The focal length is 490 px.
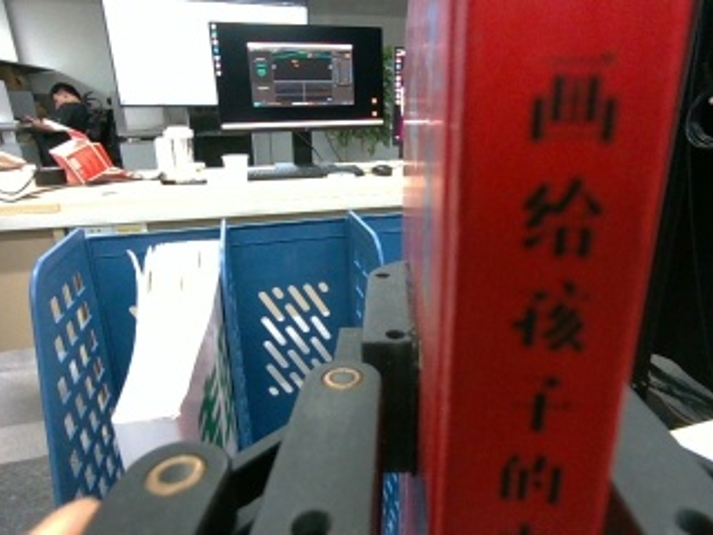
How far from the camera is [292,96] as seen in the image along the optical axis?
5.831 ft

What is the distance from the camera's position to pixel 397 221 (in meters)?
0.350

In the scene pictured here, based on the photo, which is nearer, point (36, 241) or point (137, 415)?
point (137, 415)

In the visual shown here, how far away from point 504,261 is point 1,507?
5.653 feet

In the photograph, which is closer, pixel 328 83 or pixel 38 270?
pixel 38 270

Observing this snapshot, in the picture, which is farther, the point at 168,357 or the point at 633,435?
the point at 168,357

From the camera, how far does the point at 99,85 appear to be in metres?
4.794

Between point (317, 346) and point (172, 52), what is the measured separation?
3.853 m

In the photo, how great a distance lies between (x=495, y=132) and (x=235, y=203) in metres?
1.419

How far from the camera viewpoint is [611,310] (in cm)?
4.1

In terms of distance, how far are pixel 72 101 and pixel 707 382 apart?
17.695 feet

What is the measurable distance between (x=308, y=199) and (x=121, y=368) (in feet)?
3.659

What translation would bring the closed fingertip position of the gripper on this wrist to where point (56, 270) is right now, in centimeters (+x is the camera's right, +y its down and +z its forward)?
(-17.1, -0.6, 14.6)

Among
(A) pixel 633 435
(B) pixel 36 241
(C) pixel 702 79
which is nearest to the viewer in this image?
(A) pixel 633 435

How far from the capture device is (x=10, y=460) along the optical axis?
151.4 cm

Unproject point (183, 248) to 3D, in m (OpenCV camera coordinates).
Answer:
(-0.099, -0.011, 0.290)

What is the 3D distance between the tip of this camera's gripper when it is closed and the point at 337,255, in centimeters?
23.9

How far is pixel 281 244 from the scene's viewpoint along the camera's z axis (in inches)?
13.25

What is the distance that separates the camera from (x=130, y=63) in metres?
3.639

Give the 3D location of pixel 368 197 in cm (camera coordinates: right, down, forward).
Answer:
(4.0, -21.2, 146.3)

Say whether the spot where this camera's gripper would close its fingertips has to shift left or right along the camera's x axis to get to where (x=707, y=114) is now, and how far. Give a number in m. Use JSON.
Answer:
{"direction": "right", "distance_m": 0.880}

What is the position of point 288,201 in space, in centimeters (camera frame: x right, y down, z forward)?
(-19.2, -18.9, 141.2)

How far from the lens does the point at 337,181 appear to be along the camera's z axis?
1.615 meters

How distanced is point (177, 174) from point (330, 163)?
0.564 meters

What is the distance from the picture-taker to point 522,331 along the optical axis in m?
0.043

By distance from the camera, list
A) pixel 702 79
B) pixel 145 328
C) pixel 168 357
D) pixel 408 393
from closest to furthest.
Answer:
pixel 408 393 → pixel 168 357 → pixel 145 328 → pixel 702 79

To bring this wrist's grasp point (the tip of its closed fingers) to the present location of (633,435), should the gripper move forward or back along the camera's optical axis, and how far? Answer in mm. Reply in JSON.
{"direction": "back", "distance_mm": 53}
